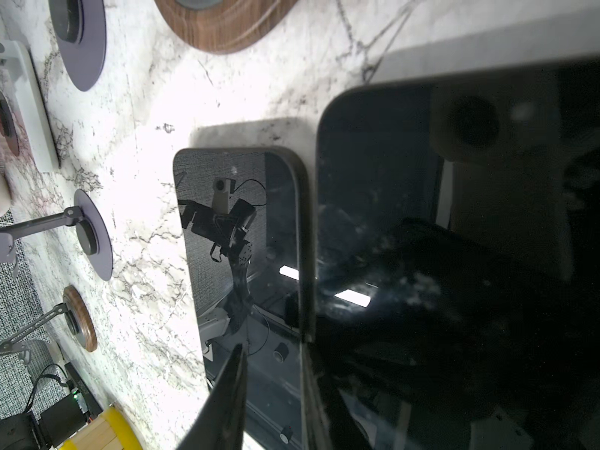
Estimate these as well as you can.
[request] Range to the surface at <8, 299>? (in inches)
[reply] 21.6
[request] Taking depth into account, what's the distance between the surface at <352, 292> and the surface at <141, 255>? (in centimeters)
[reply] 16.3
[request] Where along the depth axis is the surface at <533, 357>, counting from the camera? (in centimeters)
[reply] 6.2
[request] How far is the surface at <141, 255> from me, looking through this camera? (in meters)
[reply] 0.175
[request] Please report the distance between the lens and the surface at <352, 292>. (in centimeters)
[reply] 8.2
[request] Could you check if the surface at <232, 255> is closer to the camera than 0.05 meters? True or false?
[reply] False.
